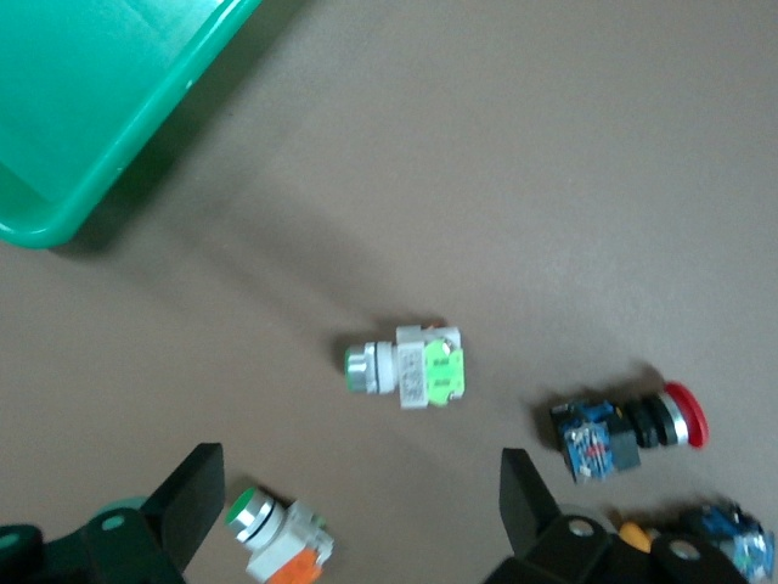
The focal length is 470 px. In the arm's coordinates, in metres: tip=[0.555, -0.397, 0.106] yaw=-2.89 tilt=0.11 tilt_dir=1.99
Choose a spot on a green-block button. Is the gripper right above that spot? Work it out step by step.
Green-block button: at (407, 365)
Spot straight below the gripper: (370, 383)
Gap right in the picture ≈ 0.020 m
Gap up in the picture ≈ 0.010 m
Picture right, in the arm's axes = (cos(yaw), sin(yaw)) = (cos(-2.89), sin(-2.89)) = (-0.969, -0.249)
Picture up, in the arm's axes = (-sin(yaw), cos(yaw)) = (0.249, -0.969)
Move = gap right × picture right + gap up × picture up = 0.020 × (-0.969, -0.249) + 0.010 × (0.249, -0.969) = (-0.017, -0.015) m
New position = tip + move = (0.555, -0.397) + (-0.017, -0.015) = (0.538, -0.412) m
Length of the move = √((-0.017)² + (-0.015)²) = 0.023 m
Lined up (within 0.02 m)? 0.023 ≥ 0.02, so no
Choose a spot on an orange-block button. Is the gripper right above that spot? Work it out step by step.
Orange-block button: at (280, 535)
Spot straight below the gripper: (370, 383)
Gap right in the picture ≈ -0.054 m
Gap up in the picture ≈ -0.094 m
Picture right, in the arm's axes = (cos(yaw), sin(yaw)) = (cos(-2.89), sin(-2.89)) = (-0.969, -0.249)
Picture up, in the arm's axes = (-sin(yaw), cos(yaw)) = (0.249, -0.969)
Move = gap right × picture right + gap up × picture up = -0.054 × (-0.969, -0.249) + (-0.094) × (0.249, -0.969) = (0.029, 0.105) m
New position = tip + move = (0.555, -0.397) + (0.029, 0.105) = (0.584, -0.292) m
Length of the move = √(0.029² + 0.105²) = 0.109 m
Lined up (within 0.02 m)? 0.109 ≥ 0.02, so no
